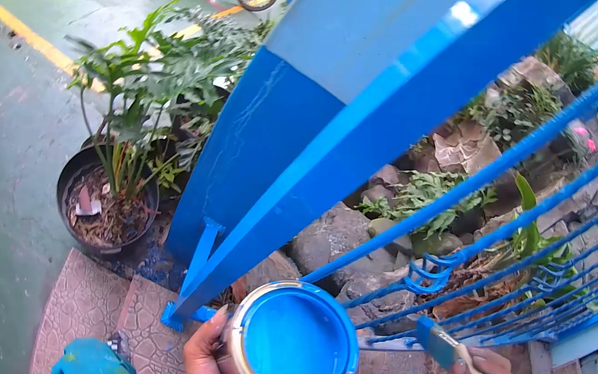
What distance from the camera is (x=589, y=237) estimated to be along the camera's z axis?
75.7 cm

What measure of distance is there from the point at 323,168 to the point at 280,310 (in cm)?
13.5

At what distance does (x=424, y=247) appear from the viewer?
1.33 metres

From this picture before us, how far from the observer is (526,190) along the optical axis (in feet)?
1.96

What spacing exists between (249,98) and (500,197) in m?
1.35

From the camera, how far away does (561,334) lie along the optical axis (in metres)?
0.66

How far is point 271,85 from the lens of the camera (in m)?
0.46

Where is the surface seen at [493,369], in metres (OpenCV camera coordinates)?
(0.186, 0.187, 0.183)

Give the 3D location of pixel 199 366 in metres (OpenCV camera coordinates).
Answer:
(-0.108, 0.175, 0.224)

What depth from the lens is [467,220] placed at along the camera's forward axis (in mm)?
1529

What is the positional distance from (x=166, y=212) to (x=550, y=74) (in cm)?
228.1

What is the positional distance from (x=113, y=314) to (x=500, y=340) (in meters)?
1.30

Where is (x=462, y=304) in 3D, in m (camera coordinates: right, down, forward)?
(0.544, 0.408, 0.769)

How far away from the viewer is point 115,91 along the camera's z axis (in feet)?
1.41

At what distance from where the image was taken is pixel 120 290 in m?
0.80

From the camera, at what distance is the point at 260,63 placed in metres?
0.43
